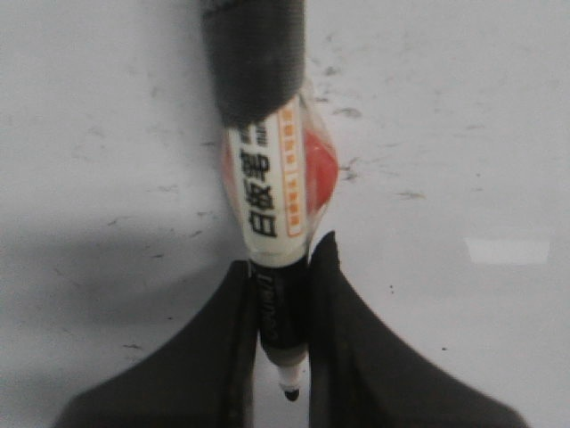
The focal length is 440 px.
### From this vantage point, how far off is the surface at (443, 86)?
It's 4.2 inches away.

### Check whether the distance from the camera to the surface at (419, 77) exceeds 7 inches.
no

### What's the distance to the surface at (507, 52) from the camera position?
It's about 4.0 inches away.

### Determine whether the surface at (379, 121) is positioned at a distance of less than 2 inches from the camera.
no

### distance from the surface at (305, 227) to the surface at (57, 149)?
That's roughly 2.9 inches.

### does the surface at (57, 149) sit closer to the lens than the surface at (285, 164) does
no

